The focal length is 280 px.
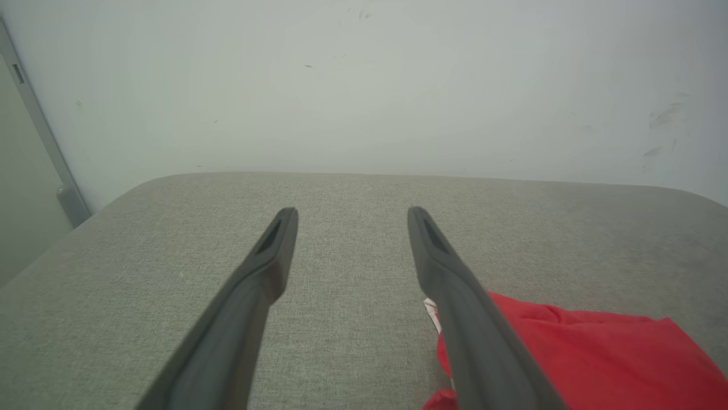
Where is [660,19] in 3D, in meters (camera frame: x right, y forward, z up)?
(0.606, 0.520, 0.361)

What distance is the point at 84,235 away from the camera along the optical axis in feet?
1.09

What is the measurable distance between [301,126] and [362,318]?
1.582 feet

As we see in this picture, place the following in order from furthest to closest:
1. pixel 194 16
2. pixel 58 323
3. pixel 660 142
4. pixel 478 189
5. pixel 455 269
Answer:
pixel 660 142
pixel 194 16
pixel 478 189
pixel 58 323
pixel 455 269

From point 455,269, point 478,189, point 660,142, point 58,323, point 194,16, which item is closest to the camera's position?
point 455,269

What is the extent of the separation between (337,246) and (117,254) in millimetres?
244

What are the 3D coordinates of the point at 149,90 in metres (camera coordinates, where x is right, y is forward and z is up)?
(-0.453, 0.577, 0.226)

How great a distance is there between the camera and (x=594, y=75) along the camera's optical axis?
574 mm

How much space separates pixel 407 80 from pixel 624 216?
17.20 inches

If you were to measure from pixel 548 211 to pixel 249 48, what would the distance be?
600 millimetres

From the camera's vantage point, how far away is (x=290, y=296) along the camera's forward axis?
253mm

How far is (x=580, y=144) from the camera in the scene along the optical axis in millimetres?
650

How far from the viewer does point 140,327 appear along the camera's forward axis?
0.22 meters

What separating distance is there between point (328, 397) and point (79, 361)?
192 mm

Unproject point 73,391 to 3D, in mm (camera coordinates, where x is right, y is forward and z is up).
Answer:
(-203, 179, -137)

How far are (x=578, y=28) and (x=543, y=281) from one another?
0.55m

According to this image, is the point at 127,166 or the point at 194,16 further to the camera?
the point at 127,166

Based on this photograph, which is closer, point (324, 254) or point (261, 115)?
point (324, 254)

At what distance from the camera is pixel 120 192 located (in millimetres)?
702

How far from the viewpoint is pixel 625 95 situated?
1.947 ft

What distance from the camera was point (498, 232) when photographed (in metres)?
0.35

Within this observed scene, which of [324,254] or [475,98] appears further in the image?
[475,98]

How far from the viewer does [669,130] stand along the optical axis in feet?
2.07
